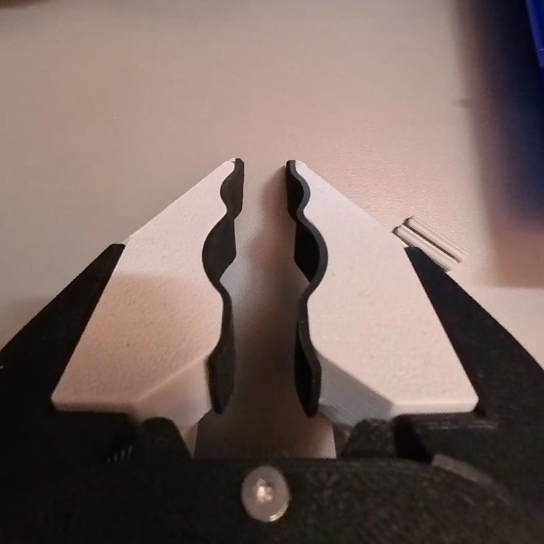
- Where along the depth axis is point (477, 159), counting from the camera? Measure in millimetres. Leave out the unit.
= 156
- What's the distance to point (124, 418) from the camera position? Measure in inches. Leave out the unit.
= 2.6
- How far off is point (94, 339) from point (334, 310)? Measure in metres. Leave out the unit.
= 0.043
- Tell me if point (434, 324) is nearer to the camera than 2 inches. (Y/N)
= N.
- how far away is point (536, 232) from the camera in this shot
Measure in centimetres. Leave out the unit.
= 15.4
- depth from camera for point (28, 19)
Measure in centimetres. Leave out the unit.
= 15.2
